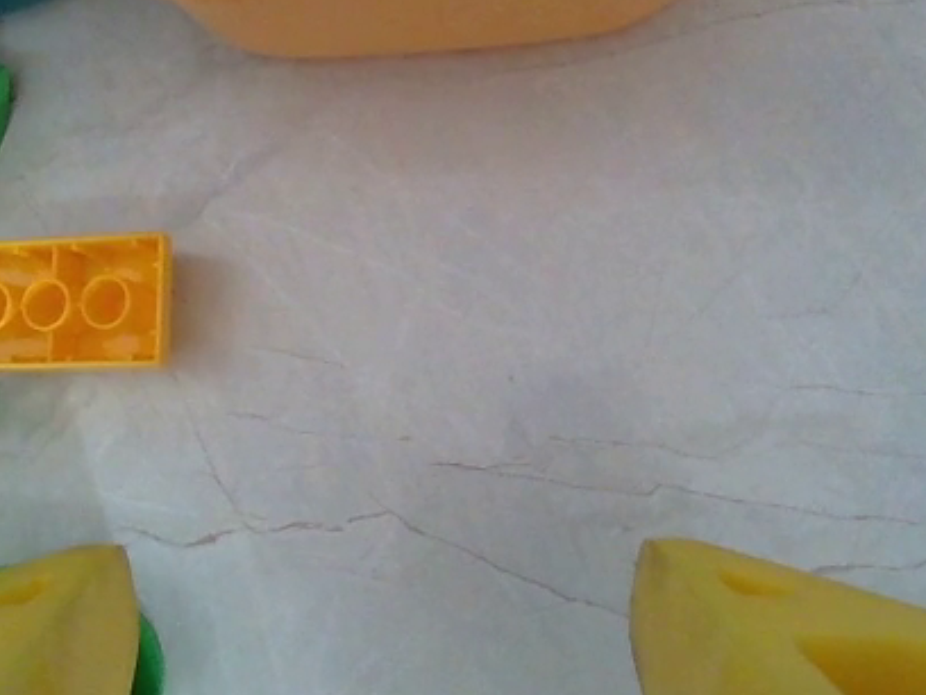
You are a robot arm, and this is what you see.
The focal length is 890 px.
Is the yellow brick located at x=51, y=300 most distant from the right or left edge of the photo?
right
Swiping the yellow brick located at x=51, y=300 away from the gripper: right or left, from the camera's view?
left
